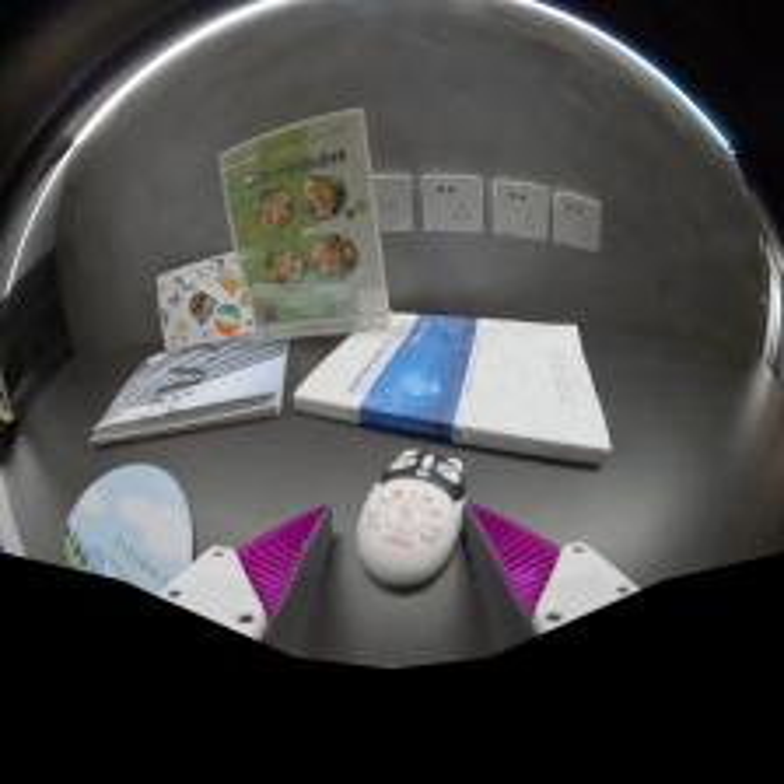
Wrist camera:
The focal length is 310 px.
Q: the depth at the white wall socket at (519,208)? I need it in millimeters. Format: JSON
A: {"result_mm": 360}
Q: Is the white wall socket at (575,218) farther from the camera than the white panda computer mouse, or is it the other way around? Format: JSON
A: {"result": "white wall socket"}
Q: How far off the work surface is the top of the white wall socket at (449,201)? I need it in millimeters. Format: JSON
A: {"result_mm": 225}
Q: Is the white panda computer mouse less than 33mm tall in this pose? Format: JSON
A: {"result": false}
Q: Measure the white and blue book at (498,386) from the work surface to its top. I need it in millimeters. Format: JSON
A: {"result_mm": 31}
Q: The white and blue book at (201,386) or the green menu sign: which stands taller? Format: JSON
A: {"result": "green menu sign"}
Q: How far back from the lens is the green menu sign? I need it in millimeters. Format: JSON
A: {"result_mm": 321}
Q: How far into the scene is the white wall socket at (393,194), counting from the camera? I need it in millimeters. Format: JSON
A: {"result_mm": 372}
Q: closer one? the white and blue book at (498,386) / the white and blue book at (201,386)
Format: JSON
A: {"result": "white and blue book at (498,386)"}
